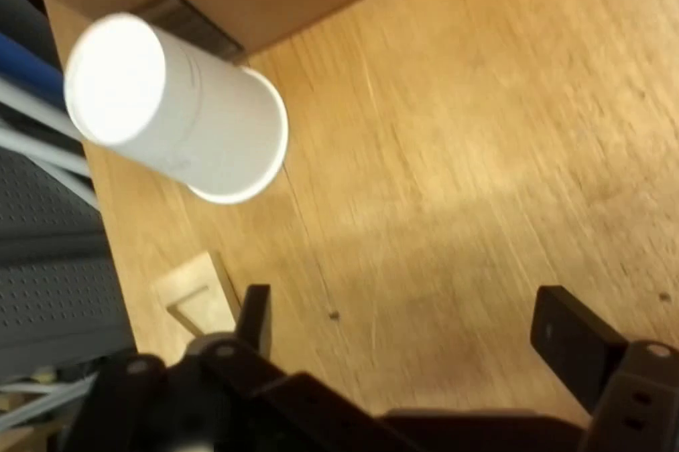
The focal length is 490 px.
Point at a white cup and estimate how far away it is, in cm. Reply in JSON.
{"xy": [185, 111], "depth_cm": 23.5}
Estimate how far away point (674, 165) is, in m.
0.241
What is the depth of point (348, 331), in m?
0.296
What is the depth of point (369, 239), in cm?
29.5
